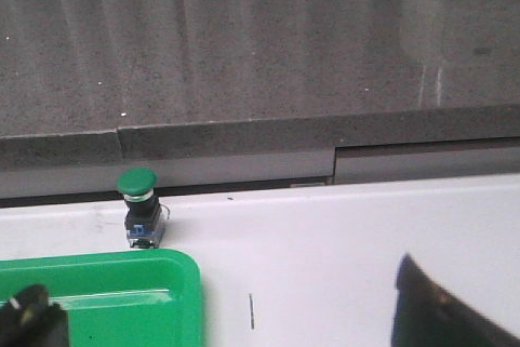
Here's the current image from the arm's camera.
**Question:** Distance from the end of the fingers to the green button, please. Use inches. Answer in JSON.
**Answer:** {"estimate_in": 15.2}

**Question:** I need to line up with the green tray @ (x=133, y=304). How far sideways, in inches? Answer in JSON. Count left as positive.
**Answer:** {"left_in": 3.0}

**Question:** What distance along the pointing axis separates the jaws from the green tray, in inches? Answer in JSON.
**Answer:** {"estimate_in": 11.7}

